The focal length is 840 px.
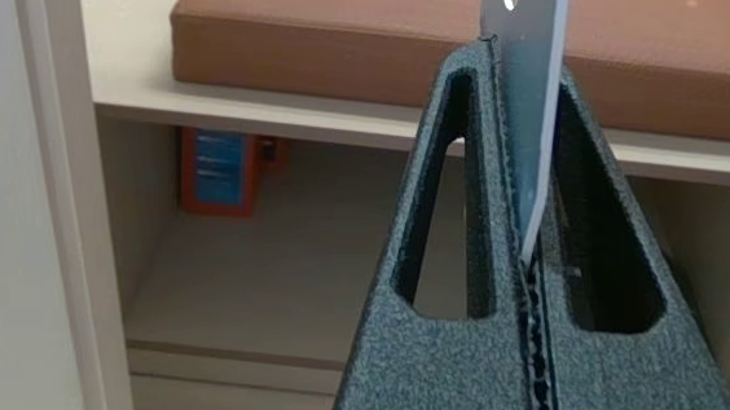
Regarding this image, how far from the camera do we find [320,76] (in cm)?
91.0

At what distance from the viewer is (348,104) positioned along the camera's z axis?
3.019 ft

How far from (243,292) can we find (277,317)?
2.58 inches

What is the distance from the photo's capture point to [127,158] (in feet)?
3.537

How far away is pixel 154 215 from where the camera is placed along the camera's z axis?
1.206m

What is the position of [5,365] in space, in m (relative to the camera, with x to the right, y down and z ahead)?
(-0.308, 0.136, 0.758)

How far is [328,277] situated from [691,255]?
529 millimetres

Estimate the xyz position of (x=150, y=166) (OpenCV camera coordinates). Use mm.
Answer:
(-290, -55, 1161)

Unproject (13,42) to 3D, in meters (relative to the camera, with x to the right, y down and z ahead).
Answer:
(-0.228, -0.107, 0.550)

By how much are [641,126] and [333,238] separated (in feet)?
1.745

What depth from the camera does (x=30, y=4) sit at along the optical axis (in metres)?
0.538

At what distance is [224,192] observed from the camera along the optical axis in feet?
4.186

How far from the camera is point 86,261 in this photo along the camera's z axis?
671mm

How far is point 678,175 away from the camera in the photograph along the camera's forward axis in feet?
2.891

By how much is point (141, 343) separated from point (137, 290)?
84mm

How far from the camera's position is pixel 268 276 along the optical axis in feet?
4.023

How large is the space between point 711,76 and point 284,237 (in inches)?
26.22
